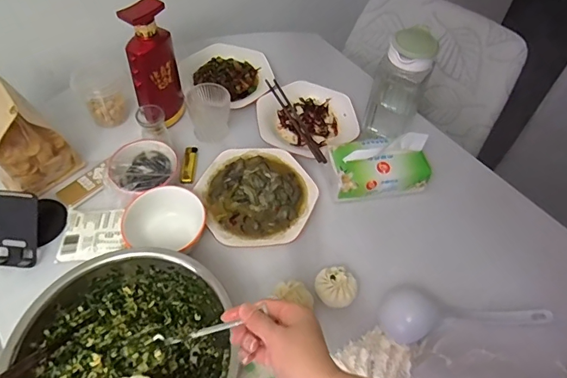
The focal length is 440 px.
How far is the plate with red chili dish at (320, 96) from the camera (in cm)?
88.6
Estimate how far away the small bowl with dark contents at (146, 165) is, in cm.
75.0
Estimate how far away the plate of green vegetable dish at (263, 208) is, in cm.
75.6
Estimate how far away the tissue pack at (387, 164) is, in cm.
77.9
